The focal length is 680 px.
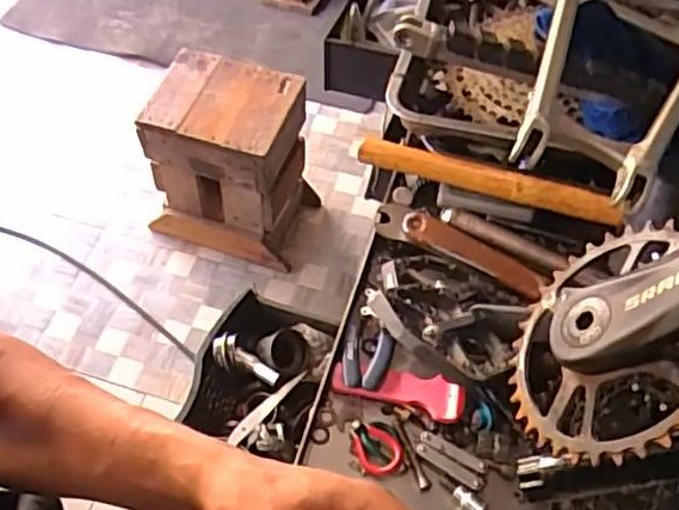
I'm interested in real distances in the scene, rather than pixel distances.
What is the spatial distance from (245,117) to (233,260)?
403 mm

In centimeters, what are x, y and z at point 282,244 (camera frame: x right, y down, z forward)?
(-14.9, -2.5, 176.1)

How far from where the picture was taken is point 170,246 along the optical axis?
5.753 ft

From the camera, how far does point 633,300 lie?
0.350 m

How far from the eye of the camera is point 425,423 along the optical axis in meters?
0.617

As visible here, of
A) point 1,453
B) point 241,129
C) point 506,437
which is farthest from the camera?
point 241,129

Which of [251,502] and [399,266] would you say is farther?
[399,266]

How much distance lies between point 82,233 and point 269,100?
0.641 m

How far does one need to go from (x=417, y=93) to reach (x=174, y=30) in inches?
67.23

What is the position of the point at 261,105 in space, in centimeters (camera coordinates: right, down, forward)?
(-17.0, -31.9, 150.4)

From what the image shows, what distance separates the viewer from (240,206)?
1606mm

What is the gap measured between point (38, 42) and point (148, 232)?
33.86 inches

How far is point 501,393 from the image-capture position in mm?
612

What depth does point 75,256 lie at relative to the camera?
1.749 meters

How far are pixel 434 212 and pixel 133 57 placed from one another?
1.672 meters

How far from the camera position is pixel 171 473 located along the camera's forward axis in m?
0.340

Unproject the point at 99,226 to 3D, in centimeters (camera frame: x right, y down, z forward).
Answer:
(-62.5, -7.4, 174.9)

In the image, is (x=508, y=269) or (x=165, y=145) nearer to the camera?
(x=508, y=269)

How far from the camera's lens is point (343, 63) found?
1.396 m

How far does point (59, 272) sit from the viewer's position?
1674 millimetres

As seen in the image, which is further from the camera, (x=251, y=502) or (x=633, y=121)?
(x=633, y=121)

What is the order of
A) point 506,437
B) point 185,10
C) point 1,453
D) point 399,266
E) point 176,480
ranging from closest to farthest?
point 176,480 < point 1,453 < point 506,437 < point 399,266 < point 185,10

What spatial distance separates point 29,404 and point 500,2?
729mm
